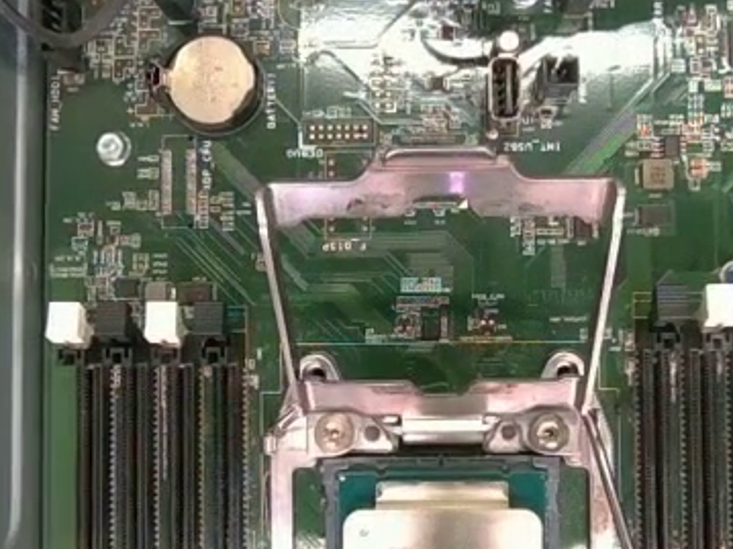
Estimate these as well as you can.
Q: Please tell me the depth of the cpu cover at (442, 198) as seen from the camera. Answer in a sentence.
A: Seen from the camera, the cpu cover at (442, 198) lies at a depth of 182 mm.
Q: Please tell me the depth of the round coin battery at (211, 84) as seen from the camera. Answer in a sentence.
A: Seen from the camera, the round coin battery at (211, 84) lies at a depth of 182 mm.
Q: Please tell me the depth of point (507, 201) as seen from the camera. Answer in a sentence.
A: Seen from the camera, point (507, 201) lies at a depth of 180 mm.
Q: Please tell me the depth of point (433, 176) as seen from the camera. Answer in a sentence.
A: Seen from the camera, point (433, 176) lies at a depth of 180 mm.
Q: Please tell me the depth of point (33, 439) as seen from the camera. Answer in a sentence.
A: Seen from the camera, point (33, 439) lies at a depth of 184 mm.
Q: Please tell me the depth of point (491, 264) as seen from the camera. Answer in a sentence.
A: Seen from the camera, point (491, 264) lies at a depth of 181 mm.
